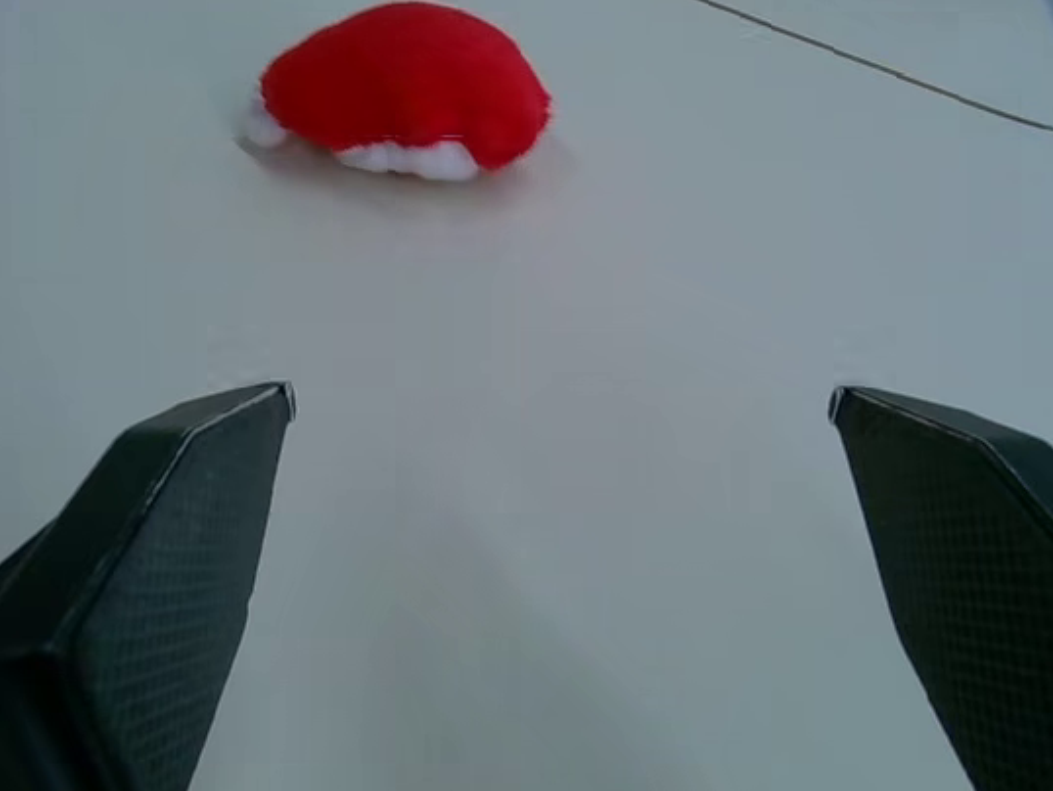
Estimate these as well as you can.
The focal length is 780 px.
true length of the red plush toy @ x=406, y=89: 8 cm
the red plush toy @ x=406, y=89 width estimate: 5 cm
